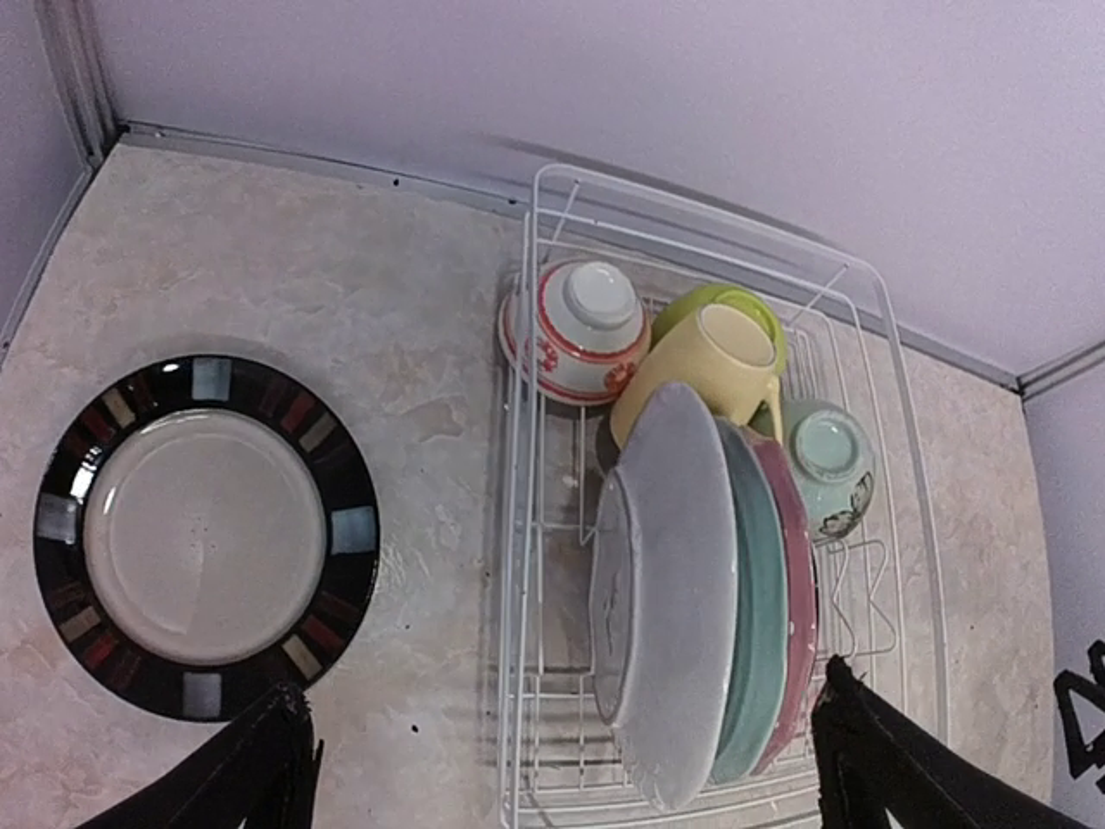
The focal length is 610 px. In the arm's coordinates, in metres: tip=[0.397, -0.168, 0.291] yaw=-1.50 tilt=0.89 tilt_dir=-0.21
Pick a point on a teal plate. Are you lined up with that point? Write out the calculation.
Teal plate: at (760, 588)
Spot straight below the gripper: (407, 669)
Offset right in the picture ≈ 0.118 m
Offset up in the picture ≈ 0.033 m
Picture right, in the arm's axes = (cos(yaw), sin(yaw)) = (cos(-1.50), sin(-1.50)) = (0.071, -0.997)
Picture up, in the arm's axes = (-sin(yaw), cos(yaw)) = (0.997, 0.071)
Move = offset right × picture right + offset up × picture up = 0.118 × (0.071, -0.997) + 0.033 × (0.997, 0.071) = (0.041, -0.115) m
Goal = tip + move = (0.397, -0.168) + (0.041, -0.115) = (0.438, -0.283) m
Length of the move = √(0.041² + (-0.115)²) = 0.122 m
Lined up (within 0.02 m)? 0.122 ≥ 0.02, so no
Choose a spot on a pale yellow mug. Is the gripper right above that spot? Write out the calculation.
Pale yellow mug: at (700, 354)
Spot straight below the gripper: (407, 669)
Offset right in the picture ≈ 0.145 m
Offset up in the picture ≈ 0.172 m
Picture right, in the arm's axes = (cos(yaw), sin(yaw)) = (cos(-1.50), sin(-1.50)) = (0.071, -0.997)
Picture up, in the arm's axes = (-sin(yaw), cos(yaw)) = (0.997, 0.071)
Move = offset right × picture right + offset up × picture up = 0.145 × (0.071, -0.997) + 0.172 × (0.997, 0.071) = (0.182, -0.132) m
Goal = tip + move = (0.397, -0.168) + (0.182, -0.132) = (0.579, -0.300) m
Length of the move = √(0.182² + (-0.132)²) = 0.225 m
Lined up (within 0.02 m)? 0.225 ≥ 0.02, so no
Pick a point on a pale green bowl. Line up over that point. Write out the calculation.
Pale green bowl: at (829, 467)
Spot straight below the gripper: (407, 669)
Offset right in the picture ≈ 0.264 m
Offset up in the picture ≈ 0.123 m
Picture right, in the arm's axes = (cos(yaw), sin(yaw)) = (cos(-1.50), sin(-1.50)) = (0.071, -0.997)
Picture up, in the arm's axes = (-sin(yaw), cos(yaw)) = (0.997, 0.071)
Move = offset right × picture right + offset up × picture up = 0.264 × (0.071, -0.997) + 0.123 × (0.997, 0.071) = (0.141, -0.254) m
Goal = tip + move = (0.397, -0.168) + (0.141, -0.254) = (0.538, -0.422) m
Length of the move = √(0.141² + (-0.254)²) = 0.291 m
Lined up before the move (within 0.02 m)? 0.291 ≥ 0.02, so no
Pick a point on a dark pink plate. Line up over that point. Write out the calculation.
Dark pink plate: at (798, 596)
Spot straight below the gripper: (407, 669)
Offset right in the picture ≈ 0.139 m
Offset up in the picture ≈ 0.028 m
Picture right, in the arm's axes = (cos(yaw), sin(yaw)) = (cos(-1.50), sin(-1.50)) = (0.071, -0.997)
Picture up, in the arm's axes = (-sin(yaw), cos(yaw)) = (0.997, 0.071)
Move = offset right × picture right + offset up × picture up = 0.139 × (0.071, -0.997) + 0.028 × (0.997, 0.071) = (0.038, -0.137) m
Goal = tip + move = (0.397, -0.168) + (0.038, -0.137) = (0.435, -0.305) m
Length of the move = √(0.038² + (-0.137)²) = 0.142 m
Lined up before the move (within 0.02 m)? 0.142 ≥ 0.02, so no
